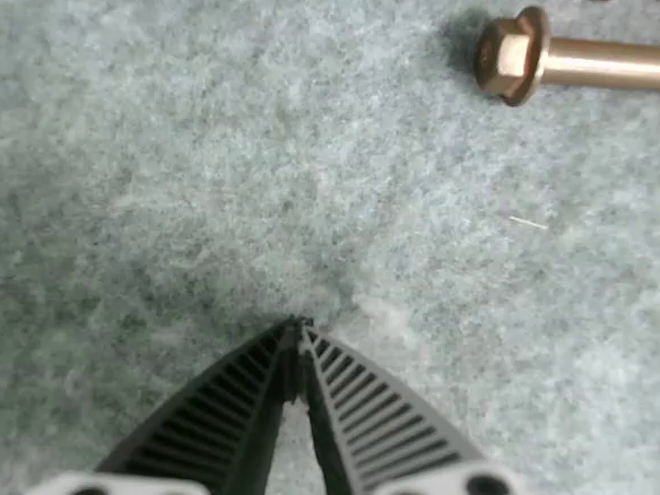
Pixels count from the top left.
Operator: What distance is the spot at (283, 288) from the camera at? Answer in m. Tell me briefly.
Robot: It's roughly 0.143 metres from the lens.
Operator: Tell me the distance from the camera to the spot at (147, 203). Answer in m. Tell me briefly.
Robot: Maybe 0.139 metres.
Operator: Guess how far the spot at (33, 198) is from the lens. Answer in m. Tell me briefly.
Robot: 0.138 metres.
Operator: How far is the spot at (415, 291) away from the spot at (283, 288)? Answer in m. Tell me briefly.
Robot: approx 0.037 metres
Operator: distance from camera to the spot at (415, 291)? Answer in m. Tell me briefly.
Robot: Somewhere near 0.145 metres.
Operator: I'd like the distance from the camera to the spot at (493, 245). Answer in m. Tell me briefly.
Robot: Around 0.143 metres.
